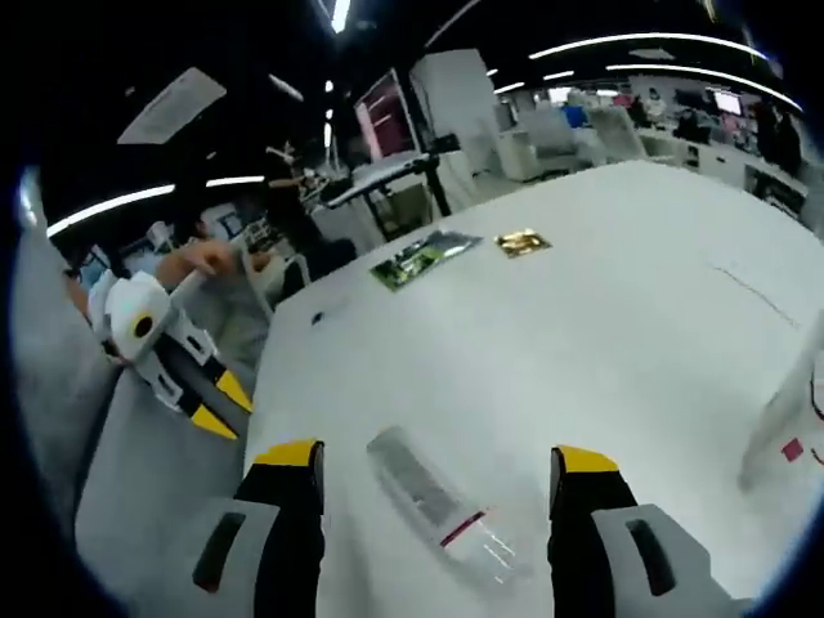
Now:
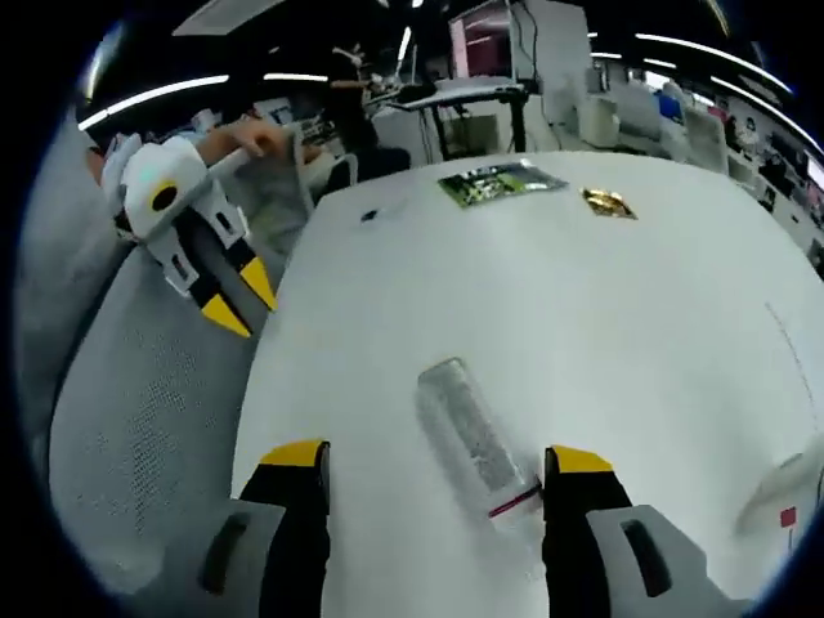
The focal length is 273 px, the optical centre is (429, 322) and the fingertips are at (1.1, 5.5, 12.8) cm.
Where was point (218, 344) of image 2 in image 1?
[210, 447]
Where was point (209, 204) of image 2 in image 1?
[179, 329]
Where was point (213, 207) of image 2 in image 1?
[183, 332]
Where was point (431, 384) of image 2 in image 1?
[378, 451]
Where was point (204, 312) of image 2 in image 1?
[193, 420]
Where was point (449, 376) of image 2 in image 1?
[391, 442]
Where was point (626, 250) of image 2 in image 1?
[549, 279]
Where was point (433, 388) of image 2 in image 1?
[379, 454]
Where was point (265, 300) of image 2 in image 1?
[244, 406]
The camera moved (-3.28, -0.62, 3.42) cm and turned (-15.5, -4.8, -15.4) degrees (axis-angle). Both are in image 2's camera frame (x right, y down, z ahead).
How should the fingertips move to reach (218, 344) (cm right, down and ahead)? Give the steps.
Same point in image 1: (210, 447)
Lens distortion: too large to triangulate
Estimated depth ≈ 20.9 cm
Right of the camera ≈ -20.8 cm
Down from the camera ≈ 2.2 cm
Offset = (right, down, depth) - fingertips = (-20.8, 2.2, 20.9) - (1.1, 5.5, 12.8) = (-21.9, -3.3, 8.1) cm
If I closed now, would that point be between the fingertips? no
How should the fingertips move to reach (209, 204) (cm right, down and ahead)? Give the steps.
Same point in image 1: (179, 329)
Lens distortion: too large to triangulate
Estimated depth ≈ 15.1 cm
Right of the camera ≈ -17.9 cm
Down from the camera ≈ -9.6 cm
Offset = (right, down, depth) - fingertips = (-17.9, -9.6, 15.1) - (1.1, 5.5, 12.8) = (-19.0, -15.1, 2.3) cm
If I closed now, would that point be between the fingertips? no
